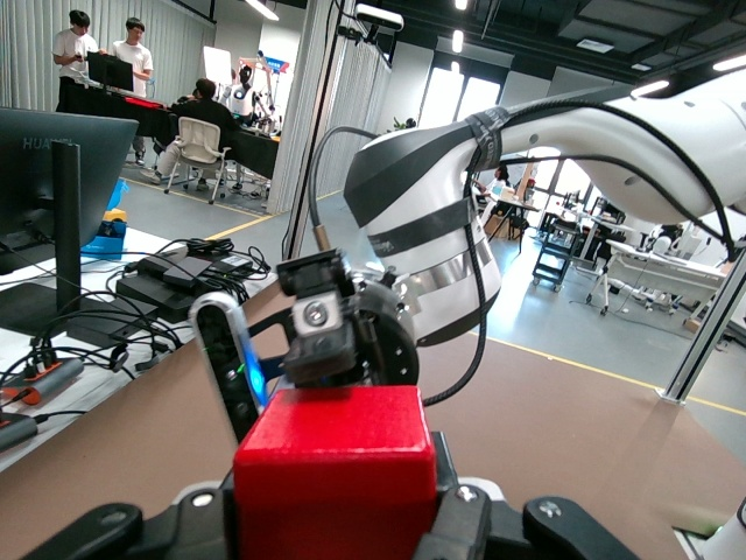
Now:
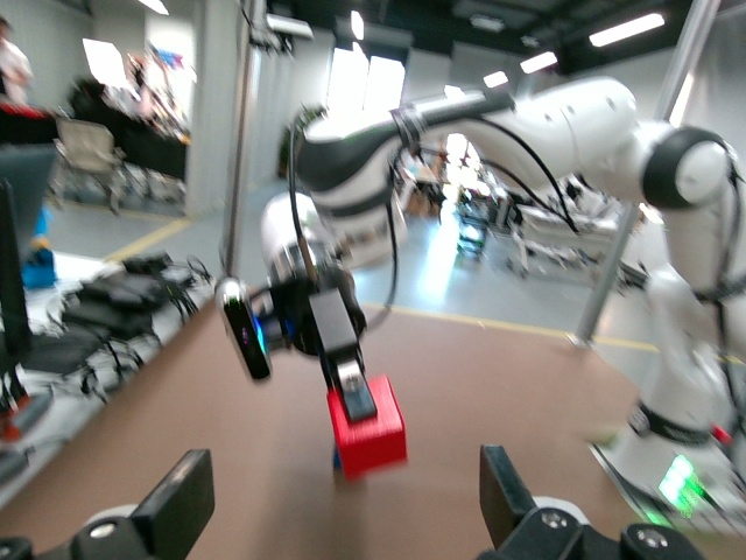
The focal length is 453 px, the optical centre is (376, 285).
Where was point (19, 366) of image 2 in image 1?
[56, 331]
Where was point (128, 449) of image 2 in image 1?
[139, 435]
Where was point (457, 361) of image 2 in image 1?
[518, 396]
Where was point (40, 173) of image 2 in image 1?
[117, 142]
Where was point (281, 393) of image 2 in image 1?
hidden
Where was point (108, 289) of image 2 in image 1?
[164, 266]
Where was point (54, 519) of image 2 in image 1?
[41, 499]
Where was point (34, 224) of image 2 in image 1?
[110, 194]
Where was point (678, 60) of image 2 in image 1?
out of view
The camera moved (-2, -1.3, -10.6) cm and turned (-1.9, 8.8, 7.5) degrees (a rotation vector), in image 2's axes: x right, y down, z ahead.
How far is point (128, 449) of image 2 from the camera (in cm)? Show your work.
In image 1: (139, 435)
Lens distortion: small
Corrected for the turn = (139, 435) rotated by (1.9, -8.8, -7.5) degrees = (69, 469)
Disparity in x = 69 - 128 = -59 px
Pixels from centre = 69 - 376 = -307 px
Depth = (focal length · move right - pixels from centre · move ahead) / disparity = (453 · (-2) - (-307) · (-10.6)) / (-59) = (-906 - 3254.2) / (-59) = -4160.2 / (-59) = 70.5 cm
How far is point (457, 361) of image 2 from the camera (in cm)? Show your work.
In image 1: (518, 396)
Lens distortion: small
Corrected for the turn = (518, 396) rotated by (1.9, -8.8, -7.5) degrees = (456, 362)
Disparity in x = 456 - 457 = -1 px, too small to triangulate
Estimated depth ≈ 123.6 cm
